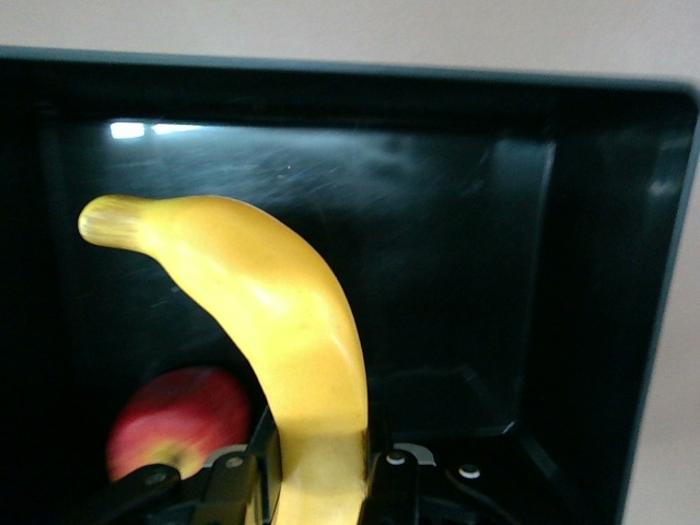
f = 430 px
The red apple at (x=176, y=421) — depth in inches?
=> 9.1 inches
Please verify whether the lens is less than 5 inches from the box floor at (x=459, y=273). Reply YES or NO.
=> NO
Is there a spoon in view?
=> No, there is no spoon in view.
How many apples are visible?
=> One apple.
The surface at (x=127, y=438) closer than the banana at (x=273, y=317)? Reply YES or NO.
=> NO
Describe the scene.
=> A gripper is at a yellow banana over a shiny black bin. A red apple with a yellowish patch sits to the left of the banana, and a pale surface is visible outside the bin.
